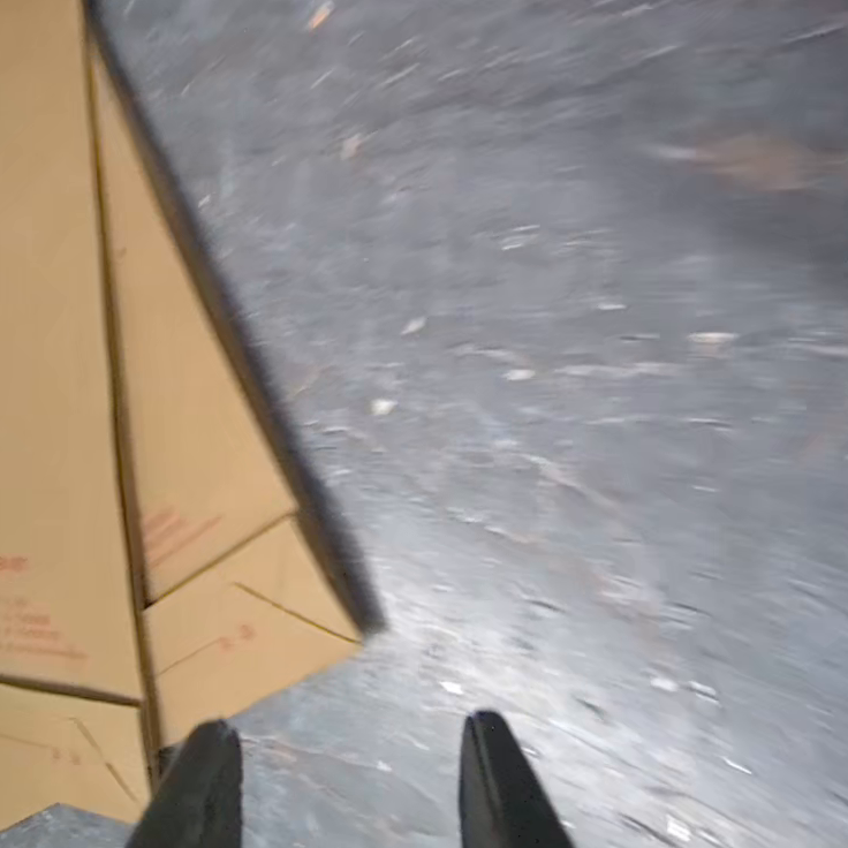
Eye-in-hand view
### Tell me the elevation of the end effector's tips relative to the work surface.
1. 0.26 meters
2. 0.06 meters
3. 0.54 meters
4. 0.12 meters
4

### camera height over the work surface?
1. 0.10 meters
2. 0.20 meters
2

